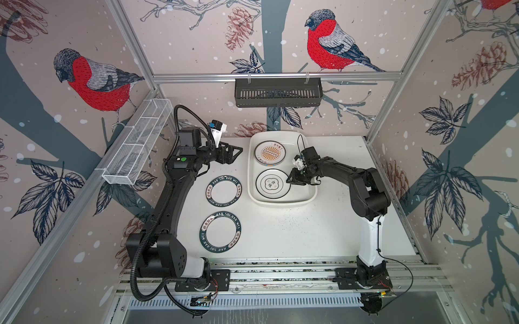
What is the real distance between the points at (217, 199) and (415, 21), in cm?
113.9
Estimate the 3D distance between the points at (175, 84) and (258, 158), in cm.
56.9
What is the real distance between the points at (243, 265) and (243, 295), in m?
0.110
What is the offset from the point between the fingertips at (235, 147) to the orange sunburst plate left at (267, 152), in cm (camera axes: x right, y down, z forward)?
13.4, 1.7, 34.9
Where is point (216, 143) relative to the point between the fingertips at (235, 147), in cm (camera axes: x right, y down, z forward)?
-5.3, -1.0, -8.4
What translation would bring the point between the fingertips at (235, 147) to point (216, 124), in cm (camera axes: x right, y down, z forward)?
-4.6, -7.5, -11.0
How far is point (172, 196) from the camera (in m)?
0.479
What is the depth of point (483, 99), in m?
0.582
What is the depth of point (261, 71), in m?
0.956
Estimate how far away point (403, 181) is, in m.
0.968
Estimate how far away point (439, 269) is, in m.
0.778
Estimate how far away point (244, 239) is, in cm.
85.0
